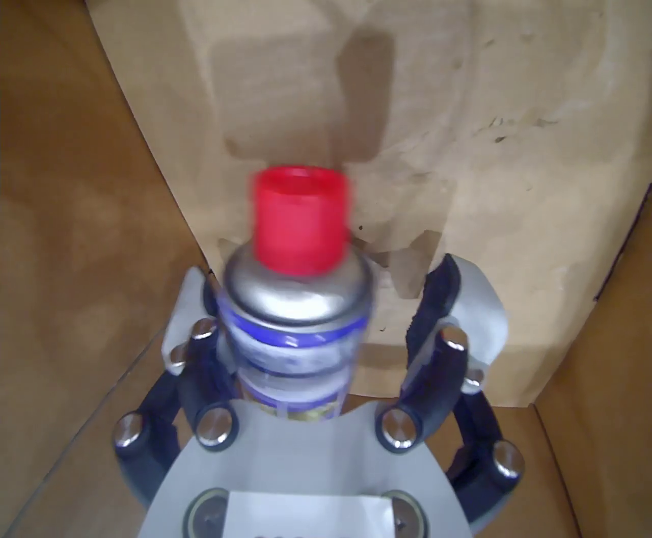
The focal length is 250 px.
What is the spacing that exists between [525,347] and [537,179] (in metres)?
0.11

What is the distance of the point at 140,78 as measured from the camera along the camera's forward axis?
0.308ft

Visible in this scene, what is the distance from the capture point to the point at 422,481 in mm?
48

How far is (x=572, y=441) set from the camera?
13.5 centimetres

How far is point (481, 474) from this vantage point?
5.8 centimetres

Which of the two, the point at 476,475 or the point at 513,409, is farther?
the point at 513,409

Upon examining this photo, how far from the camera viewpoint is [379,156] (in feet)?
0.32

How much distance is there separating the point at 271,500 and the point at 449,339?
0.06m

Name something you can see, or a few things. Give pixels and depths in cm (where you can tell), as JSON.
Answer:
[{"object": "spray can", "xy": [298, 316], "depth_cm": 7.5}, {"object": "red cap", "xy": [300, 224]}]

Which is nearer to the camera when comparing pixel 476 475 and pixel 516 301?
pixel 476 475

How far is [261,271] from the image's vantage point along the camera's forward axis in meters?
0.09

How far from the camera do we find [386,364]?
0.577 feet

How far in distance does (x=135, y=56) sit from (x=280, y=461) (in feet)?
0.48

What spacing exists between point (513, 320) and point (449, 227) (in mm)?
75

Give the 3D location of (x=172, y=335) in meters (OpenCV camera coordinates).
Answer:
(-0.053, 0.027, 0.085)

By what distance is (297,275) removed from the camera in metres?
0.08

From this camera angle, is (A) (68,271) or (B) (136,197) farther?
(B) (136,197)

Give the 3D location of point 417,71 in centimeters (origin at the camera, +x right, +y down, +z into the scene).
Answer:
(3.3, -6.5, 7.8)
